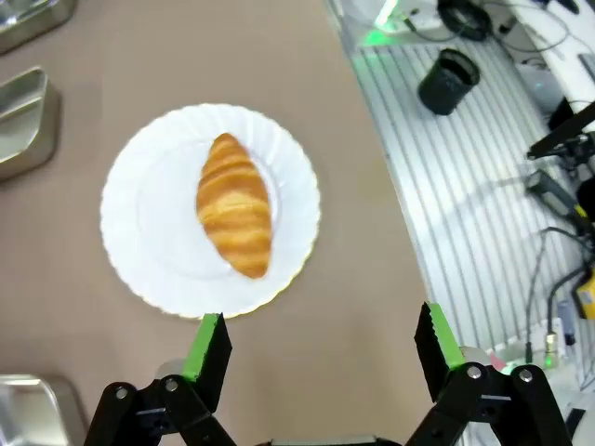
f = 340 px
What's the camera depth reading for the golden-brown croissant at [233, 204]? Reply in plain English.
Looking through the camera, the golden-brown croissant at [233, 204] is about 0.285 m away.

Compute the norm of the vector from pixel [248, 270] to the golden-brown croissant at [233, 204]. Reply in plain English.
Between pixel [248, 270] and the golden-brown croissant at [233, 204], the distance is 0.059 m.

What's the spatial distance between pixel [218, 82] and pixel [460, 415]? Reply in plain English.
Straight-line distance, pixel [218, 82] to pixel [460, 415]: 0.396 m.

Which is closest to the camera between pixel [218, 82] and pixel [460, 415]? Reply in plain English.
When pixel [218, 82] and pixel [460, 415] are compared by distance to the camera, the closer is pixel [460, 415].

which is deeper pixel [114, 241] or pixel [539, 108]
Reply in plain English.
Between pixel [114, 241] and pixel [539, 108], the one lying at greater depth is pixel [539, 108].

